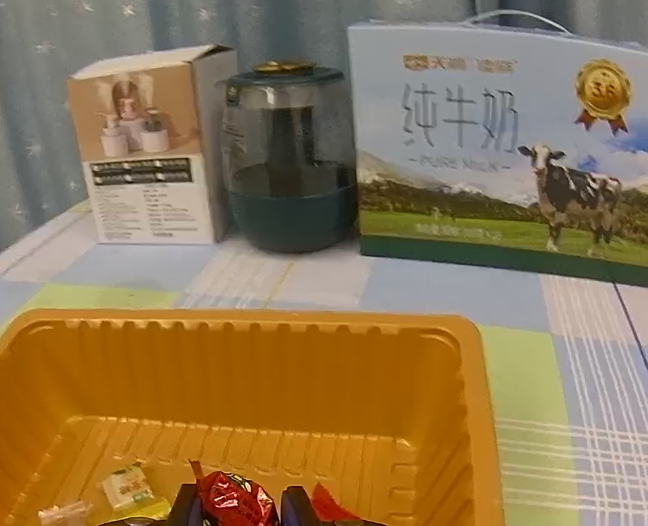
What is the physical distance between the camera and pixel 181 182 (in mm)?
499

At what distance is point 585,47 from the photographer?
364 millimetres

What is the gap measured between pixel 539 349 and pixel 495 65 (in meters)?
0.212

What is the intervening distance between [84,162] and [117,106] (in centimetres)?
7.3

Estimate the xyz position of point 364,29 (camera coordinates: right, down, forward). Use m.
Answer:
(0.036, -0.184, 0.402)

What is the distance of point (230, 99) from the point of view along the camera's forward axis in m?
0.449

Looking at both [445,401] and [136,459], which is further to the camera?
[136,459]

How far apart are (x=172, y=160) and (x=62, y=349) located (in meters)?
0.242

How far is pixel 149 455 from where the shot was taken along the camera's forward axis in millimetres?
281

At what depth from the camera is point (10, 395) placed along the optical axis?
0.882 feet

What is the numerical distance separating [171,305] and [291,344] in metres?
0.181

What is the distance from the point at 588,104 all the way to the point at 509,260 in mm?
150

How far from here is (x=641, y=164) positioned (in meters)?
0.388

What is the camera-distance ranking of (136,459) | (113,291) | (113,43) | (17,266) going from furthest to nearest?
(113,43), (17,266), (113,291), (136,459)

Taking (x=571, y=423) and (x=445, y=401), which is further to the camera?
(x=571, y=423)

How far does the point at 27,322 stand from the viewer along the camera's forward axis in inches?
11.61

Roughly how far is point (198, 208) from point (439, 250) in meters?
0.223

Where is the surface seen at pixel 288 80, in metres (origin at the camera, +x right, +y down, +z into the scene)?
(-0.025, -0.152, 0.437)

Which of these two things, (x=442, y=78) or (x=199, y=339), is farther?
(x=442, y=78)

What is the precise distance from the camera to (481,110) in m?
0.409

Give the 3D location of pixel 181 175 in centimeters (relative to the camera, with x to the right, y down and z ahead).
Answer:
(-12.9, -8.4, 49.5)

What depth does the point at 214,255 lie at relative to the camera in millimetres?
501

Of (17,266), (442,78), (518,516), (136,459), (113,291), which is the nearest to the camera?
(518,516)
